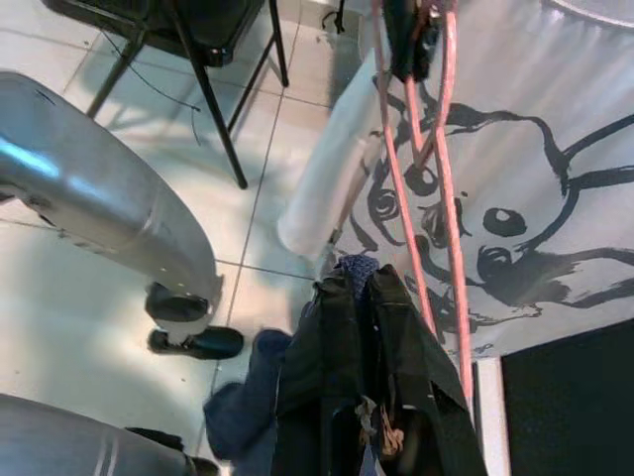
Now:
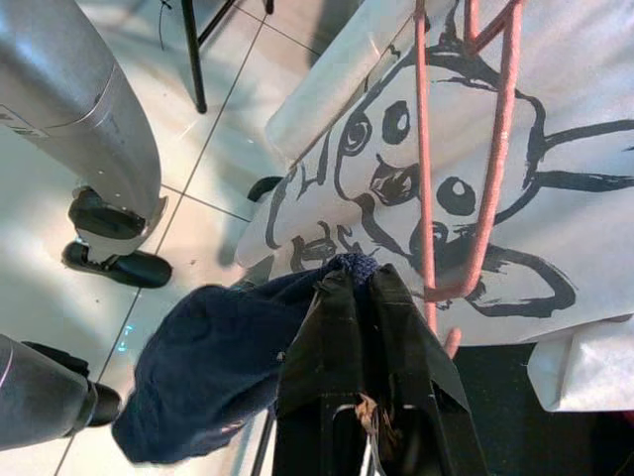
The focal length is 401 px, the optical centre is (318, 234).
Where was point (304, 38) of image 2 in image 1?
[322, 98]
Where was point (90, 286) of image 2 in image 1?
[175, 366]
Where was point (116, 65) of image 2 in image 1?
[160, 180]
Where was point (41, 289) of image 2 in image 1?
[135, 377]
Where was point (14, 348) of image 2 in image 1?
[117, 435]
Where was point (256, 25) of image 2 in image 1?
[276, 100]
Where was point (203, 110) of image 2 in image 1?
[244, 186]
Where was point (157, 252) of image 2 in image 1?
[227, 324]
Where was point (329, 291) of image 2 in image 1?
on the gripper
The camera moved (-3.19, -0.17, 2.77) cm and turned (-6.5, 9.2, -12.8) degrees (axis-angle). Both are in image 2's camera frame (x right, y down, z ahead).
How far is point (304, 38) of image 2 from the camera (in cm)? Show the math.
In image 1: (322, 98)
Lens distortion: small
Corrected for the turn = (322, 98) rotated by (6.5, -9.2, 12.8) degrees = (293, 42)
Disparity in x = 293 - 304 = -11 px
Pixels from centre = 293 - 318 = -25 px
Depth = (focal length · move right - pixels from centre · move ahead) / disparity = (401 · (-3.19) - (-25) · 2.77) / (-11) = (-1279.19 - (-69.25)) / (-11) = -1209.94 / (-11) = 110.0 cm
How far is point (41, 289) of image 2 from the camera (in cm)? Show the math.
In image 1: (135, 377)
Lens distortion: small
Corrected for the turn = (135, 377) rotated by (6.5, -9.2, 12.8) degrees = (33, 285)
Disparity in x = 33 - 41 = -8 px, too small to triangulate
Estimated depth ≈ 69.1 cm
